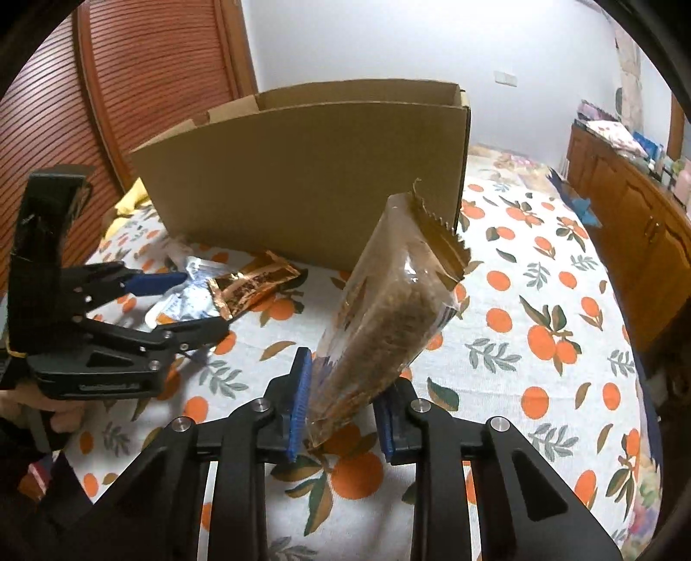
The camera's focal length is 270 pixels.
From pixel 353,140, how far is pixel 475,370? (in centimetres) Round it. 14
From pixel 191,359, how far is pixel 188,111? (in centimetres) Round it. 107
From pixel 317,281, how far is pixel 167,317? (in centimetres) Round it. 12
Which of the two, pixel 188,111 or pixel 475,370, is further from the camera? pixel 188,111
